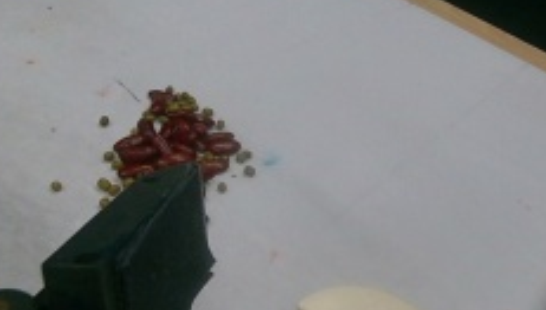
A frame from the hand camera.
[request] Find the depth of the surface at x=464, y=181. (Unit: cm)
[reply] ~27.2cm
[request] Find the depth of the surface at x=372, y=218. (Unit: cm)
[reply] ~23.8cm
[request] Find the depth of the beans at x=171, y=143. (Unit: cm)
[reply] ~25.3cm
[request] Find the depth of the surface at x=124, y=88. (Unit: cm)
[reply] ~28.8cm
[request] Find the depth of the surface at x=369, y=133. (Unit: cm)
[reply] ~29.2cm
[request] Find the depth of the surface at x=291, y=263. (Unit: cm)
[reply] ~21.1cm
